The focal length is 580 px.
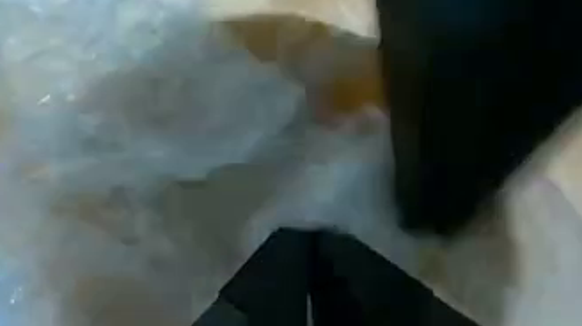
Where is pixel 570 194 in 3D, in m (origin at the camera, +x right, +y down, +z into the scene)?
(0.118, 0.013, 0.252)

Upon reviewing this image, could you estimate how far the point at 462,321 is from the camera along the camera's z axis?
0.229 ft

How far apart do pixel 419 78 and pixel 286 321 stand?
1.90 inches

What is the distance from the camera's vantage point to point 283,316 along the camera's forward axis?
0.229ft

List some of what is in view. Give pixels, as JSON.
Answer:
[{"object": "bubble wrap", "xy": [275, 206]}]

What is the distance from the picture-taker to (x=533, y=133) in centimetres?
10.6

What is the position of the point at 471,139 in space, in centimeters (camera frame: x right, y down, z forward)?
(3.2, -0.4, 10.7)

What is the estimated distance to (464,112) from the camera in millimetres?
102

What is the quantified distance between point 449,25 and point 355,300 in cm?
4.4

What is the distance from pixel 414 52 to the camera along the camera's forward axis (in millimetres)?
93

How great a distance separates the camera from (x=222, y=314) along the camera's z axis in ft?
0.226

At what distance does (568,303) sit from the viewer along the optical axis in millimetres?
224

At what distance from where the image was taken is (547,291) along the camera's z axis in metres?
0.225
